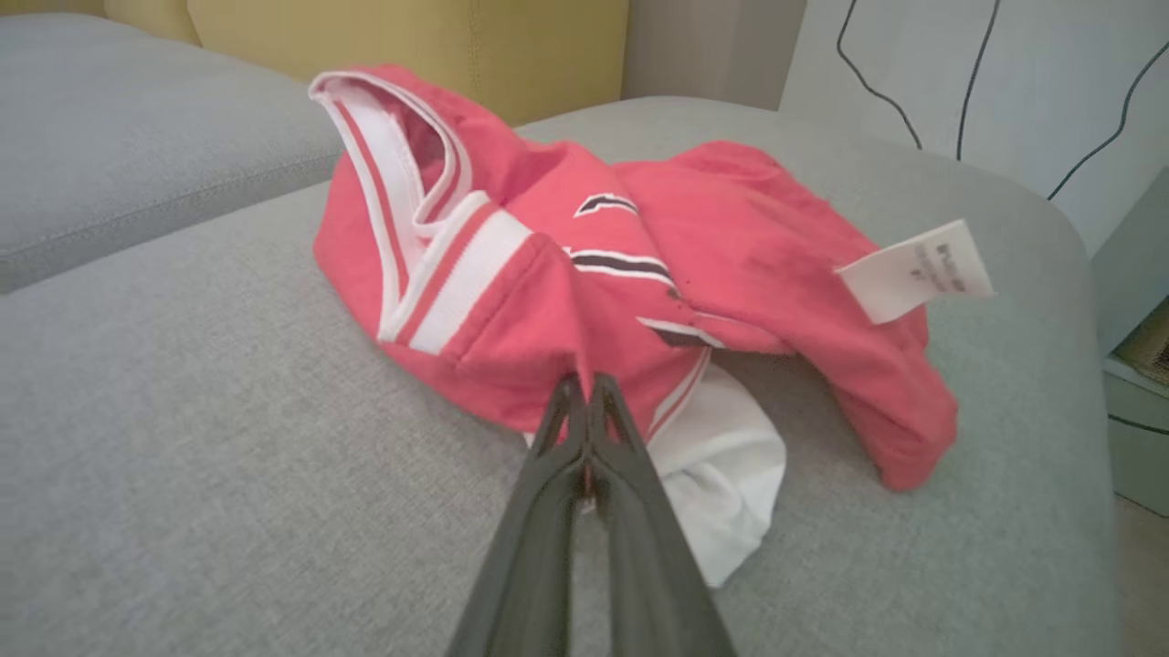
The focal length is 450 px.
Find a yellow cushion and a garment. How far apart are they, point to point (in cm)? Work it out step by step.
Yellow cushion: pixel (172, 26), depth ≈ 110.2 cm
Garment: pixel (530, 263), depth ≈ 10.4 cm
Difference across the image ≈ 136.3 cm
Depth difference = 110.2 - 10.4 = 99.8 cm
Total distance = sqrt(difference across the image^2 + depth difference^2) = sqrt(136.3^2 + 99.8^2) = 168.9 cm
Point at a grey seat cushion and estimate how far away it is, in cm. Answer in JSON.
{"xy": [253, 512], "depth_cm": 12.0}
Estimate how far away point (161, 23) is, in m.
1.149
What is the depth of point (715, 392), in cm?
14.2
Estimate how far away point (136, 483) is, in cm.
12.4
